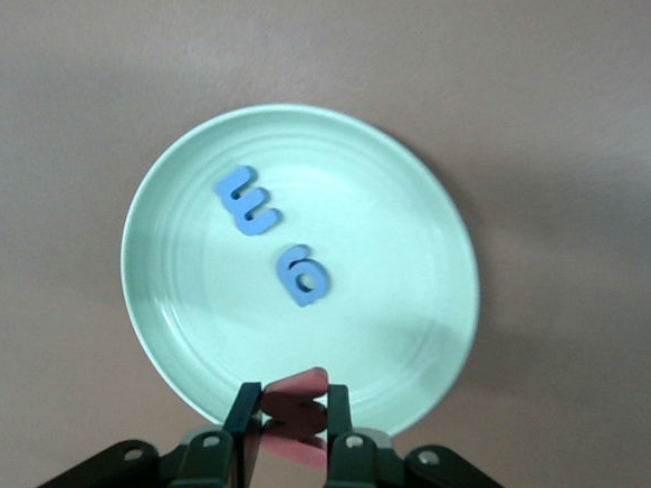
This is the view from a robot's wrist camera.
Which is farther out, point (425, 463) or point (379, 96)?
point (379, 96)

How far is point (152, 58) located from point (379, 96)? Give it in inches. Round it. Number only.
5

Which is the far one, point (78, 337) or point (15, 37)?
point (78, 337)

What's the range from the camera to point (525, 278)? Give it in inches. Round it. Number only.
9

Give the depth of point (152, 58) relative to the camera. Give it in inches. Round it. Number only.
10

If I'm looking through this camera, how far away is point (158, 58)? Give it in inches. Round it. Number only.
10

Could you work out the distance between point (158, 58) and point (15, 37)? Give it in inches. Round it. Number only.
4

